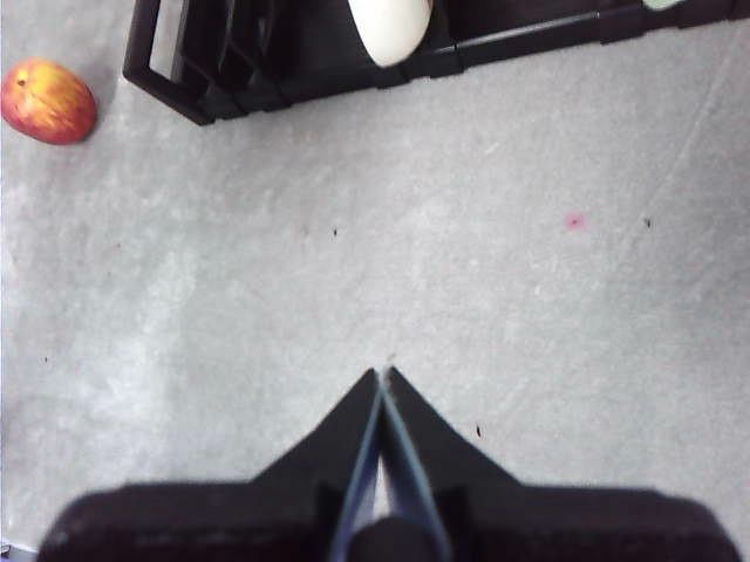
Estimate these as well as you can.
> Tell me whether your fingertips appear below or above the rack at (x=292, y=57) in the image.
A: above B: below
B
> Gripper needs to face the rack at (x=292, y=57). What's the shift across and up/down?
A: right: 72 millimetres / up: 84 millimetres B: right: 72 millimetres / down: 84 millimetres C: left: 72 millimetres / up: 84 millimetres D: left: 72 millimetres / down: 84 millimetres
C
